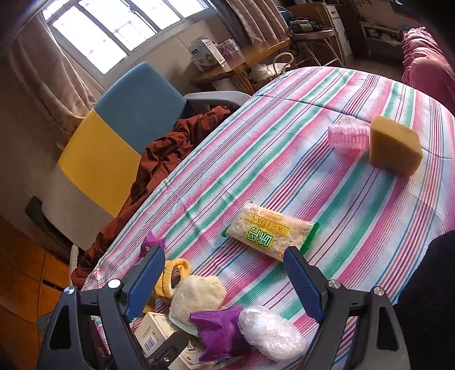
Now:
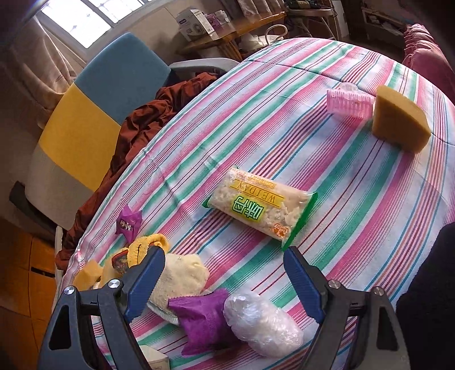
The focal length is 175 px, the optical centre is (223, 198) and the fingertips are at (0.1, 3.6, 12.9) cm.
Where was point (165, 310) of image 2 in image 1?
[186, 322]
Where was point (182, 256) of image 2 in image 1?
[203, 277]
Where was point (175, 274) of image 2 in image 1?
[197, 292]
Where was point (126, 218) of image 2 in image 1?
[150, 243]
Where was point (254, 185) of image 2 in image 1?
[265, 218]
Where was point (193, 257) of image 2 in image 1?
[213, 278]
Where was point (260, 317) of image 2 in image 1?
[269, 325]
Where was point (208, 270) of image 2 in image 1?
[225, 289]
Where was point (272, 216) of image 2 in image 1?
[279, 244]
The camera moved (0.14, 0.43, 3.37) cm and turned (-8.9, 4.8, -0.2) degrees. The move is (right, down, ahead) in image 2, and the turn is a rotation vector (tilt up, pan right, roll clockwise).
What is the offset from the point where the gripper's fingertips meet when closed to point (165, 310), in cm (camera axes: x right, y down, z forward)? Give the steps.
In image 1: (186, 322)
Lens distortion: too large to triangulate
Estimated depth ~ 13.8 cm
Right of the camera ~ -5.7 cm
Down from the camera ~ 10.8 cm
Offset = (right, down, depth) - fingertips = (-5.7, 10.8, 13.8) - (0.1, 3.6, 12.9) = (-5.8, 7.2, 0.9) cm
Between the fingers? no
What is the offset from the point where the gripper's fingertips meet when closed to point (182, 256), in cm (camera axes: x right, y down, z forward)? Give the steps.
In image 1: (203, 277)
Lens distortion: small
Corrected for the turn = (203, 277) rotated by (8.9, -4.8, 0.2) degrees = (189, 247)
Disparity in y = 247 - 256 = -9 px, too small to triangulate
Estimated depth ~ 15.9 cm
Right of the camera ~ -4.0 cm
Down from the camera ~ 5.6 cm
Offset = (right, down, depth) - fingertips = (-4.0, 5.6, 15.9) - (0.1, 3.6, 12.9) = (-4.1, 2.0, 3.0) cm
Between the fingers? no
